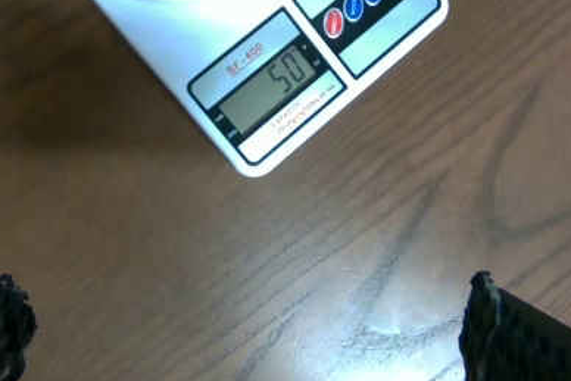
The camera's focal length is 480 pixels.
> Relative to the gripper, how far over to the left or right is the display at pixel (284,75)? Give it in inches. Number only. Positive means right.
+0.7
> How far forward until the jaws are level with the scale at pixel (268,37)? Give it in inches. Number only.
7.1
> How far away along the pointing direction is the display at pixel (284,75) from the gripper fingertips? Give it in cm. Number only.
17.2
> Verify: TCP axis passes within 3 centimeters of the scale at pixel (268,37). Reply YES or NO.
YES.
